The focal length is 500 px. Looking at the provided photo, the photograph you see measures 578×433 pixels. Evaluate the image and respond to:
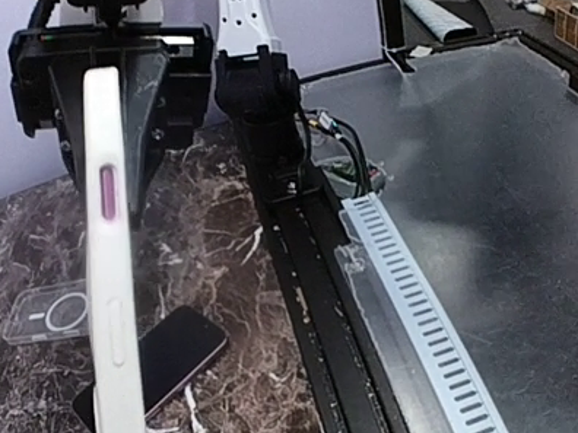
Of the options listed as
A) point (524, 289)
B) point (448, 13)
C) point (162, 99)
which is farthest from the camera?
point (448, 13)

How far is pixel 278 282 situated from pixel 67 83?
313 mm

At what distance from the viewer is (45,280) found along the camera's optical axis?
0.54 meters

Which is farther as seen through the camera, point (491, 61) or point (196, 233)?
point (491, 61)

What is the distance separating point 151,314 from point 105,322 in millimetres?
359

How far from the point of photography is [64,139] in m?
0.20

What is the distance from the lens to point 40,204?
67.4cm

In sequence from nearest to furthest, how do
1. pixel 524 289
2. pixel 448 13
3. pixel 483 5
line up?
pixel 524 289 → pixel 448 13 → pixel 483 5

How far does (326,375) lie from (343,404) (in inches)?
1.41

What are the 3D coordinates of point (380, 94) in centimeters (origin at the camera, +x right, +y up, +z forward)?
(13.7, 18.3, 72.7)

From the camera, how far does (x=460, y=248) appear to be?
461 millimetres

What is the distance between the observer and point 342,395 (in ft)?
1.20

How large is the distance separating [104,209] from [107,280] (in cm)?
2.1

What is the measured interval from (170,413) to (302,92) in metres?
0.54

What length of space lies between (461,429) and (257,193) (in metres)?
0.35

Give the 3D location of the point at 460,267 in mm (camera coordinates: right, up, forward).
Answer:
(158, -45, 442)

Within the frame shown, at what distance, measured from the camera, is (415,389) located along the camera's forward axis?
0.36 m

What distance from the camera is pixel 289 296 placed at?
0.47 metres

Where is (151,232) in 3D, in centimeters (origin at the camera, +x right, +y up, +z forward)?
(-16.0, -1.8, 56.8)

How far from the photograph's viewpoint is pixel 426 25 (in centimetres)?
289.5

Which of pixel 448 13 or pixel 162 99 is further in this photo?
pixel 448 13

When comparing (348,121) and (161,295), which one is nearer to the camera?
(161,295)

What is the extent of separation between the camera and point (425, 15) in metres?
2.98
